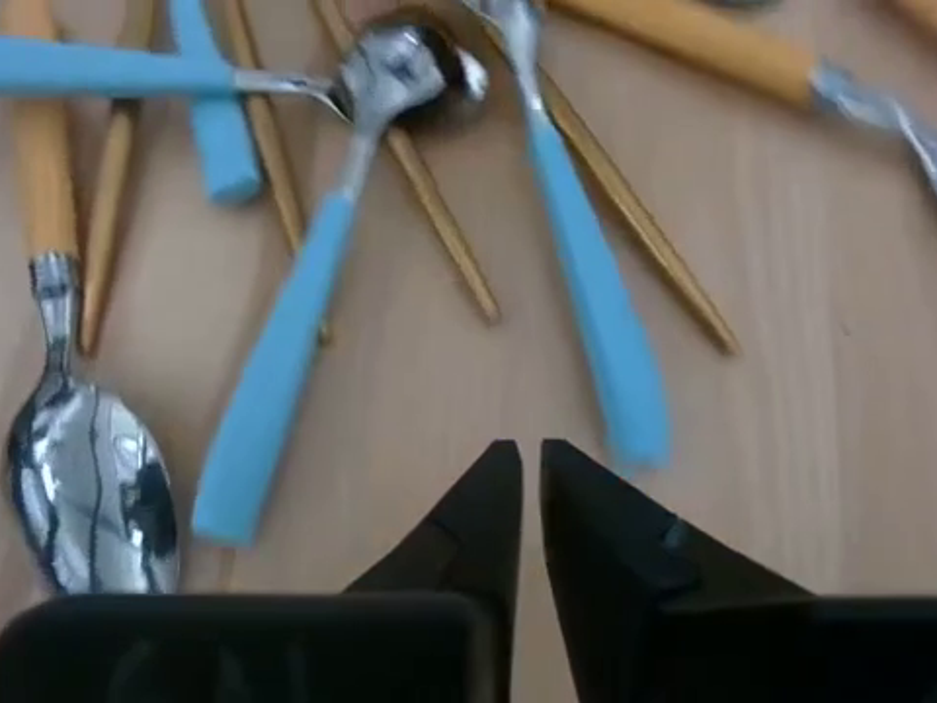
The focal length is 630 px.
Input: If the robot finishes with the blue handle seen at x=248, y=442 and moves on to the orange handle seen at x=686, y=30, is its sideways motion in the image to the right or left?
Output: right
Input: If the orange handle seen at x=686, y=30 and the blue handle seen at x=248, y=442 were packed in a box in reverse order from how the photo shows them, which side would the orange handle seen at x=686, y=30 be on, left or right?
Output: left
